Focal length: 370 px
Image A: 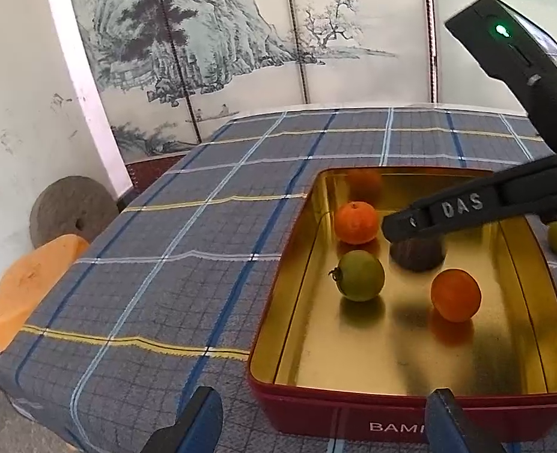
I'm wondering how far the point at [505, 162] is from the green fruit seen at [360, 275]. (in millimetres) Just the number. 315
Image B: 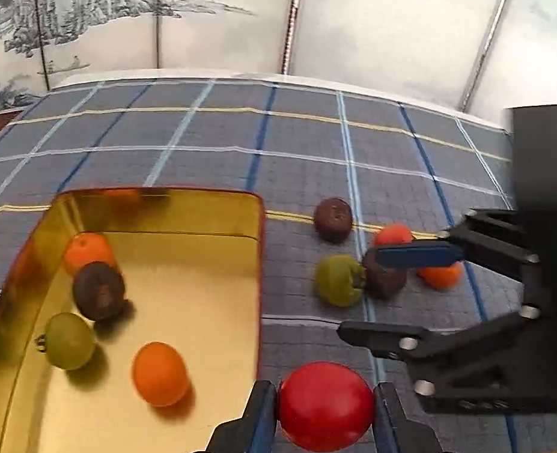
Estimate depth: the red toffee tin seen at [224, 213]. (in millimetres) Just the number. 287
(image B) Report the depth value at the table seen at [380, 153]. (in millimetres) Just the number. 438
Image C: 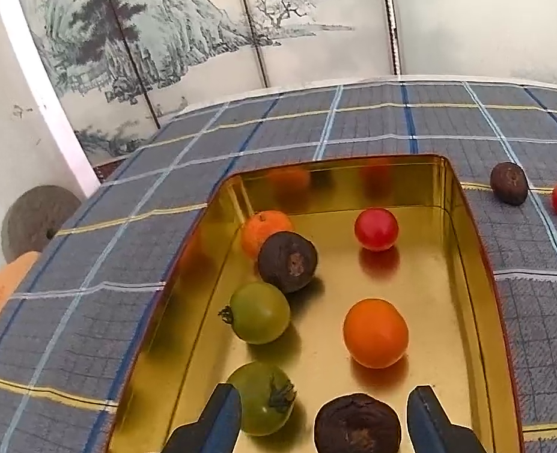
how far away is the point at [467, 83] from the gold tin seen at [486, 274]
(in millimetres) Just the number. 485
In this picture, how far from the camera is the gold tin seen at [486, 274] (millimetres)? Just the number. 158
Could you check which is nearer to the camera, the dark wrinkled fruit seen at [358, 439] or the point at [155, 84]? dark wrinkled fruit seen at [358, 439]
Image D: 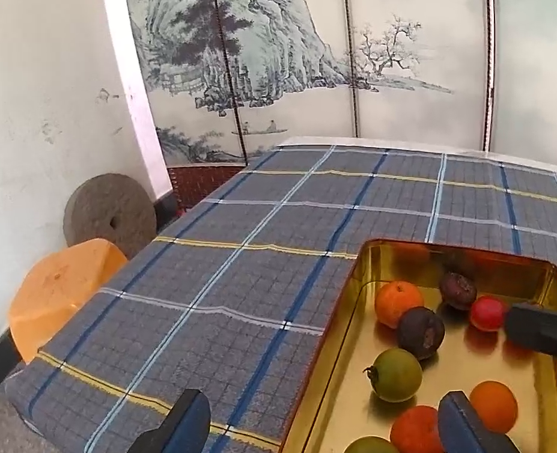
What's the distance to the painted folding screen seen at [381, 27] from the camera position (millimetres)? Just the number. 992
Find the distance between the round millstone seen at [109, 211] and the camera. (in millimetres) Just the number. 1523
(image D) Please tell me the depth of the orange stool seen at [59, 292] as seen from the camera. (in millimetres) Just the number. 727
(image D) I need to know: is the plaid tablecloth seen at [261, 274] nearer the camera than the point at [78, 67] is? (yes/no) yes
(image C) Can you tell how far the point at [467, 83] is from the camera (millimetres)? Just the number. 514
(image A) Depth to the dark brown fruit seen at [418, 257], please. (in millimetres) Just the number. 274
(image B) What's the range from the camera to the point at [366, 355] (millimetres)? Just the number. 234
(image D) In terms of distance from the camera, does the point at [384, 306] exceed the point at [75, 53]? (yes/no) no
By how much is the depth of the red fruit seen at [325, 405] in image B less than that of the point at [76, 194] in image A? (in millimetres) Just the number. 1395
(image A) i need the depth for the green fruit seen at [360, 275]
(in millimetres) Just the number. 246
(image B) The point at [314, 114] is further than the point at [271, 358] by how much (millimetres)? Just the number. 273
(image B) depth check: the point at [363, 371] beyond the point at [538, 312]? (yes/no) yes
